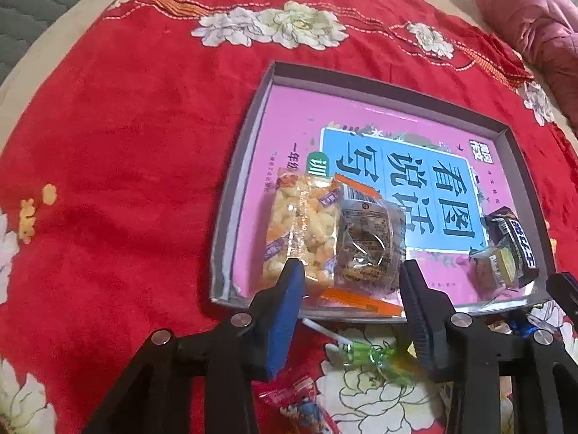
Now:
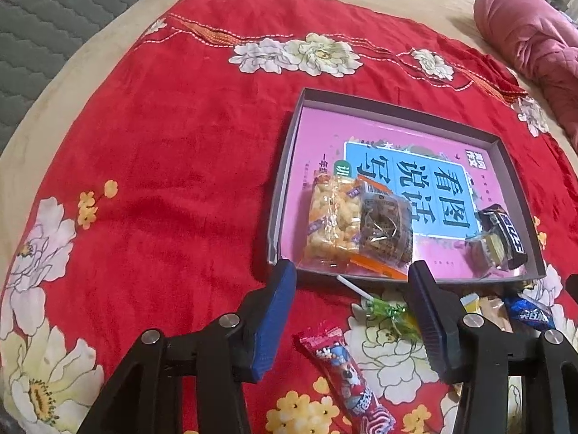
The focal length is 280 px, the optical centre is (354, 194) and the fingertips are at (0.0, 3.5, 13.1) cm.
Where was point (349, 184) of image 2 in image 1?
[323, 188]
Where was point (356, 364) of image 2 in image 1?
[332, 418]
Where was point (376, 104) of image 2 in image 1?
[363, 81]
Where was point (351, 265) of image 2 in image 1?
[324, 301]
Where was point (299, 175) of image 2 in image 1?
[261, 172]
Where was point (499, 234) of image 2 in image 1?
[510, 247]
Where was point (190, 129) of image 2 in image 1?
[135, 115]
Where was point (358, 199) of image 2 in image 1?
[335, 209]
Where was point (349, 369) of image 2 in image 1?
[322, 430]
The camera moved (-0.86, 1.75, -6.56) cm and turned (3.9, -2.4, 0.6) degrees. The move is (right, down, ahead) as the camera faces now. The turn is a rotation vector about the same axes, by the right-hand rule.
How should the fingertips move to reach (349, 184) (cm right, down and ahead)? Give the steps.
Same point in image 1: (323, 188)
Lens distortion: small
Corrected for the turn = (323, 188) rotated by (-3.9, 2.4, -0.6) degrees = (335, 207)
Parallax in y = 207 − 184 = 23 px
Pixels from centre = 207 − 194 = 13 px
Depth = (focal length × move down − pixels from centre × move ahead) ÷ parallax = (280 × 1.75 − 13 × (-6.56)) ÷ 23 = (490 − (-85.28)) ÷ 23 = 575.28 ÷ 23 = 25.0 cm
Right of the camera = (x − centre x) × depth ÷ focal length = (349 − 354) × 25.0 ÷ 280 = -0.4 cm
Down from the camera = (y − centre y) × depth ÷ focal length = (184 − 194) × 25.0 ÷ 280 = -0.9 cm
Offset = (right, down, depth) − fingertips = (-0.4, -0.9, 25.0) − (0.0, 3.5, 13.1) = (-0.4, -4.4, 11.9) cm
Between the fingers? no
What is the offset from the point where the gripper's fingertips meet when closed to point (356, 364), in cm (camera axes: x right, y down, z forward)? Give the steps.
Same point in image 1: (332, 418)
Lens distortion: too large to triangulate
Estimated depth ≈ 18.8 cm
Right of the camera ≈ 0.1 cm
Down from the camera ≈ 13.2 cm
Offset = (right, down, depth) − fingertips = (0.1, 13.2, 18.8) − (0.0, 3.5, 13.1) = (0.1, 9.7, 5.7) cm
Between the fingers? no
